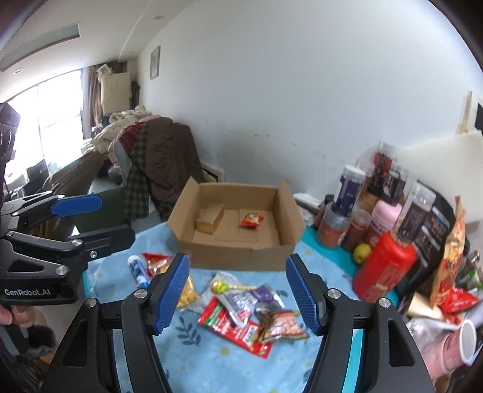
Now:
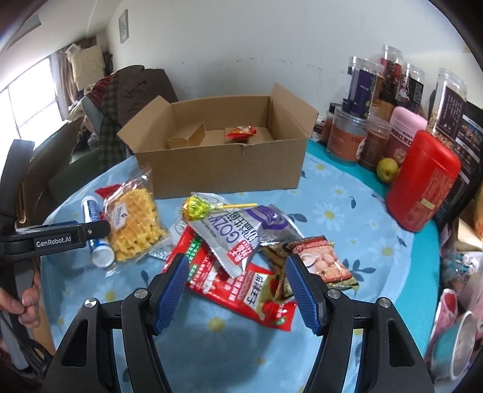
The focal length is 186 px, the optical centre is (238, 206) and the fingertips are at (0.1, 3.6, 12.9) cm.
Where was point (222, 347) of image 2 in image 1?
[227, 364]
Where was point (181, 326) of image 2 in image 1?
[205, 351]
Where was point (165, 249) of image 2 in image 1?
[198, 306]
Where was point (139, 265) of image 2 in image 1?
[181, 315]
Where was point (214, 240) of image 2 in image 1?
[230, 307]
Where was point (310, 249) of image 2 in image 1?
[281, 317]
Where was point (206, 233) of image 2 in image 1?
[226, 302]
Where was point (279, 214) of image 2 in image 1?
[269, 293]
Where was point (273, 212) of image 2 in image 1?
[265, 292]
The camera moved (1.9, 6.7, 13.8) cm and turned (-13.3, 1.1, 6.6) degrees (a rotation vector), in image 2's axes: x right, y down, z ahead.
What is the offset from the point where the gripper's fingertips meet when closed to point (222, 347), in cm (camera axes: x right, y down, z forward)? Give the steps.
In image 1: (227, 364)
Lens distortion: too large to triangulate
Depth: about 13.4 cm
Right of the camera: about -1.4 cm
Down from the camera: about 12.8 cm
Offset = (right, down, depth) - fingertips = (-1.4, 12.8, 13.4) - (0.1, 3.6, 12.9) = (-1.5, 9.2, 0.5) cm
Between the fingers? no
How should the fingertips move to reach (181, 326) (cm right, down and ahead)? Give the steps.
In image 1: (205, 351)
Lens distortion: too large to triangulate
Depth: about 14.6 cm
Right of the camera: about -5.4 cm
Down from the camera: about 11.5 cm
Offset = (right, down, depth) - fingertips = (-5.4, 11.5, 14.6) - (0.1, 3.6, 12.9) = (-5.5, 7.9, 1.7) cm
Between the fingers? no
